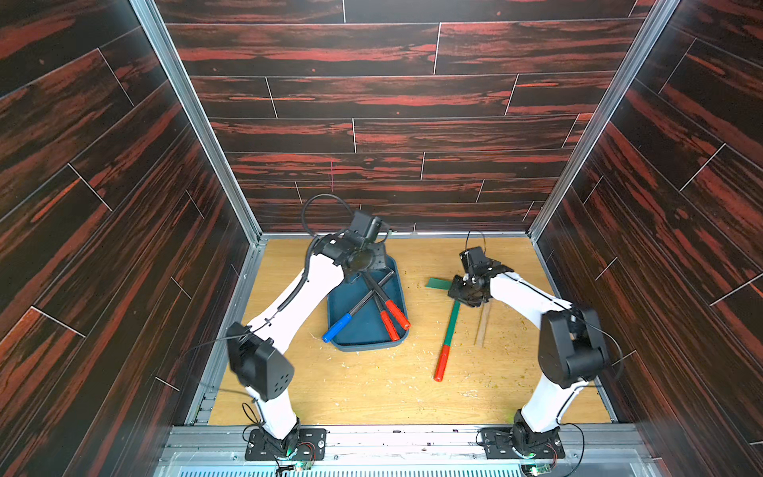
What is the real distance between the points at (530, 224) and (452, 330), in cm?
63.0
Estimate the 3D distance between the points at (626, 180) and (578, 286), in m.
0.36
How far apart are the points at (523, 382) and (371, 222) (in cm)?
66.0
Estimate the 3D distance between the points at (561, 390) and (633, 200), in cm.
57.3
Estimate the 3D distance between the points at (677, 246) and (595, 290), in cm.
28.1
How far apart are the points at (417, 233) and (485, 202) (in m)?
0.30
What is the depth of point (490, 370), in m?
0.88
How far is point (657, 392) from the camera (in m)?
0.71
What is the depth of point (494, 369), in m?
0.88
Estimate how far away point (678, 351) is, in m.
0.65
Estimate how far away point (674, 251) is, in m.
0.66
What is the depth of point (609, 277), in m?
0.85
